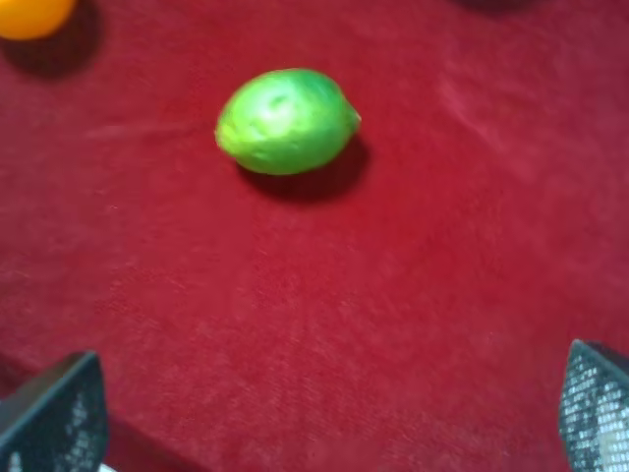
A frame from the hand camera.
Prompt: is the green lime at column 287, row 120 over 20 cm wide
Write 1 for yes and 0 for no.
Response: 0

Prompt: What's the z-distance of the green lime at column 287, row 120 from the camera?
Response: 35.6 cm

